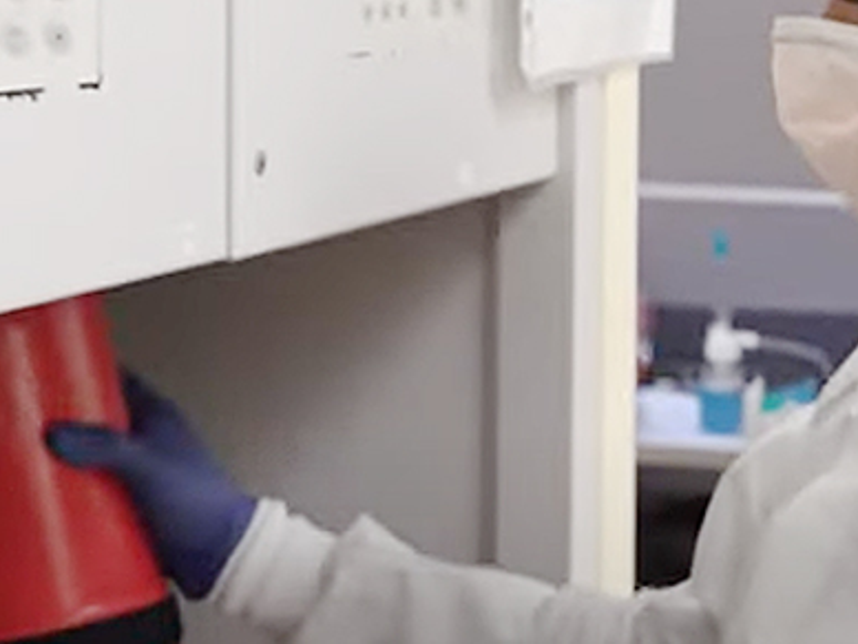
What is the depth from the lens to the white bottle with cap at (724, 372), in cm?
272.3
